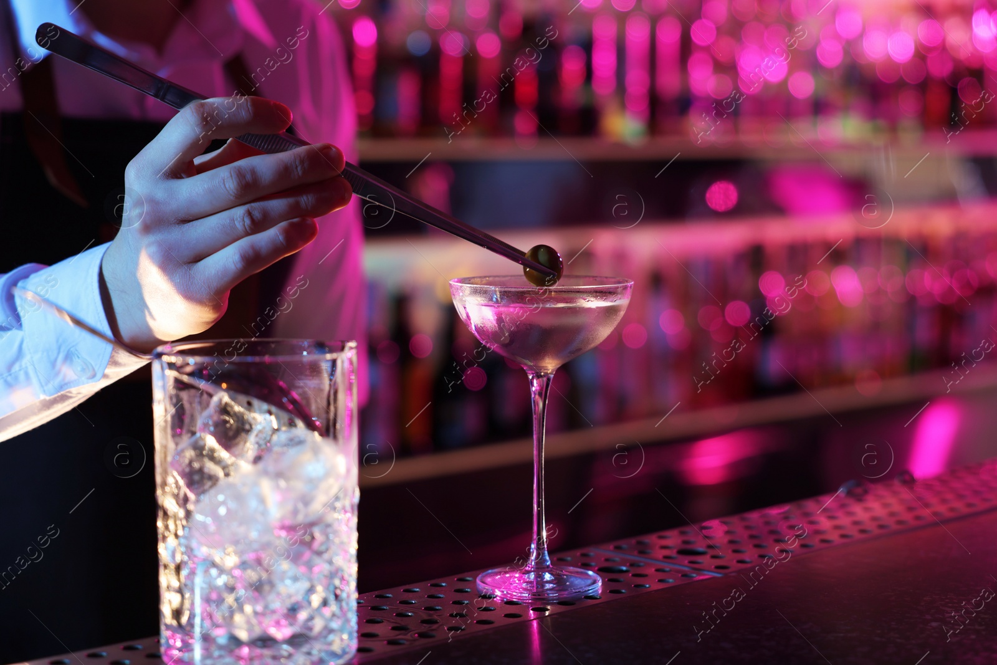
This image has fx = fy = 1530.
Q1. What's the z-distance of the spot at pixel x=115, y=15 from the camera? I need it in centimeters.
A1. Approx. 111.4 cm

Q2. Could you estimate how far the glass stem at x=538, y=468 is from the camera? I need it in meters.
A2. Approx. 0.746 m

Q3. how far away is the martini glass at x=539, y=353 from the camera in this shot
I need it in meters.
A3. Approx. 0.771 m

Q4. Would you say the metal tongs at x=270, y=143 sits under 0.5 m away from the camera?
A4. No

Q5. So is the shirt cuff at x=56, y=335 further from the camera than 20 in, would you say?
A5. Yes

